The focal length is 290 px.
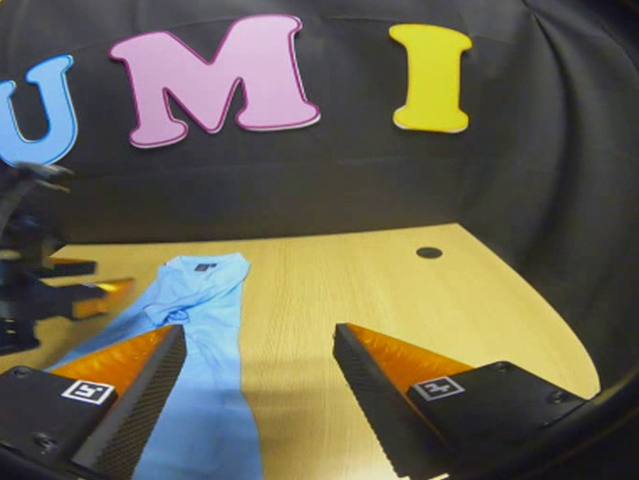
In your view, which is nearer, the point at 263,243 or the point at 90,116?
the point at 90,116

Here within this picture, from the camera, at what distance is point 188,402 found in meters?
0.257

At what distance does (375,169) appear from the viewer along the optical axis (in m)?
0.570

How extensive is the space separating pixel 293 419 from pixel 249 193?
1.589ft

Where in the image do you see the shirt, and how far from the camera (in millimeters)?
(208,393), 277 millimeters

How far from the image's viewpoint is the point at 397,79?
42.3 cm

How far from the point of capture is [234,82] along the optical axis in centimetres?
38.8

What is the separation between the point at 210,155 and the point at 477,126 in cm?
58.0

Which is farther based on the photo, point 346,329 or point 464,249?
point 464,249

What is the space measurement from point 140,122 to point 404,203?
0.594 m

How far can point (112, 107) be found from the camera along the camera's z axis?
371mm

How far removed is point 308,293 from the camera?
491 mm

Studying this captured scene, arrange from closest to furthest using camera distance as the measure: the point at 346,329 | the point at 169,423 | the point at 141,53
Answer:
the point at 346,329 → the point at 169,423 → the point at 141,53

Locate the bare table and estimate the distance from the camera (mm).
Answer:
(405, 287), 486 mm

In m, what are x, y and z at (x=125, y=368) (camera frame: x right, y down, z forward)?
(-0.072, 0.061, 0.082)

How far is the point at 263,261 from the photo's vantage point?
23.33 inches

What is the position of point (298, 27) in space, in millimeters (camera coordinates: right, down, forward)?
(-5, -384, 332)

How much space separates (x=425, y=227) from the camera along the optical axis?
2.306 ft

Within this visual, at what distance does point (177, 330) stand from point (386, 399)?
0.359 feet
